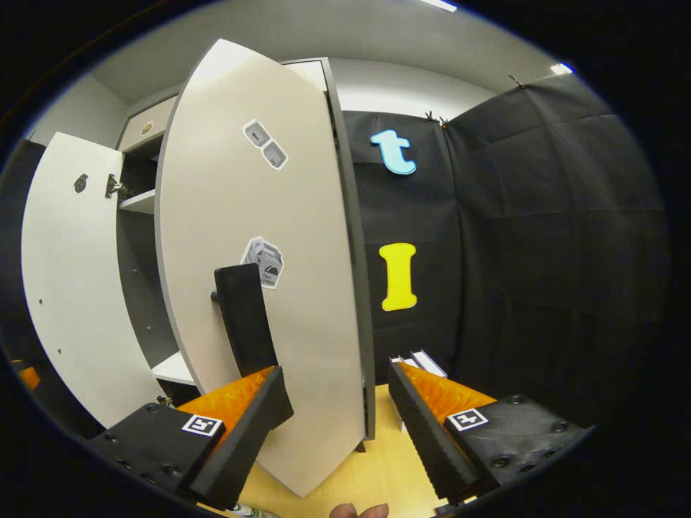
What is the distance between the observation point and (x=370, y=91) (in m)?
1.11

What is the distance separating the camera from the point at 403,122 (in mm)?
1079

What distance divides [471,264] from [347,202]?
970mm

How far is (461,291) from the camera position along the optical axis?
3.691ft

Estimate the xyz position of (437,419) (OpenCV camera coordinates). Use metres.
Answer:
(0.041, 0.076, 0.069)

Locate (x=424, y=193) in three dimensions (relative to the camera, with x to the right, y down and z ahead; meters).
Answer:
(0.400, -0.375, 1.077)

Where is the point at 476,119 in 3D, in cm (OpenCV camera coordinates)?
(69.6, -81.6, 84.4)

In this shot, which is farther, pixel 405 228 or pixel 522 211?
pixel 405 228

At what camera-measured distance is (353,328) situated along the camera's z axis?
34.4cm

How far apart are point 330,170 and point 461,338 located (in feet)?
3.96

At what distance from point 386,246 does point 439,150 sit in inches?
28.34

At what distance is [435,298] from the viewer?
110.4 cm

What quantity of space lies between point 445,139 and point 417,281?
3.137 feet

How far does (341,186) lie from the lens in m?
0.34

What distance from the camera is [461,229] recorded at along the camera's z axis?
43.37 inches

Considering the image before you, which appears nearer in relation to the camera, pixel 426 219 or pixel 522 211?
pixel 522 211

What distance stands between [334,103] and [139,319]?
65.7cm

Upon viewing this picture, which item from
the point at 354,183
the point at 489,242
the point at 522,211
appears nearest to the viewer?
the point at 354,183

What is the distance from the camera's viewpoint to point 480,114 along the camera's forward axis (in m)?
0.81

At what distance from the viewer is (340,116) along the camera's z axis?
32.7 cm

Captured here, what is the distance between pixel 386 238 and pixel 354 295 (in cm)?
74.5

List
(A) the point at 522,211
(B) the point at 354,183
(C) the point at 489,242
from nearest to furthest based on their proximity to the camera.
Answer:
(B) the point at 354,183 → (A) the point at 522,211 → (C) the point at 489,242

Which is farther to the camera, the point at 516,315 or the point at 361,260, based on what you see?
the point at 516,315
